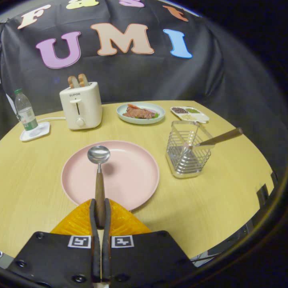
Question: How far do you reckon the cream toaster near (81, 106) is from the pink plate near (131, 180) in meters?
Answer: Approx. 0.311 metres

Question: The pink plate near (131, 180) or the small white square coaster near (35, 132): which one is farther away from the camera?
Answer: The small white square coaster

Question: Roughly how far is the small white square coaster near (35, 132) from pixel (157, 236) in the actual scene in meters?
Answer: Approx. 0.571 metres

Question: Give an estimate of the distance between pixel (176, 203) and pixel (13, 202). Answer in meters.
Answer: Approx. 0.360 metres

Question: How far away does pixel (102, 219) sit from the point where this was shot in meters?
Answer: Approx. 0.105 metres

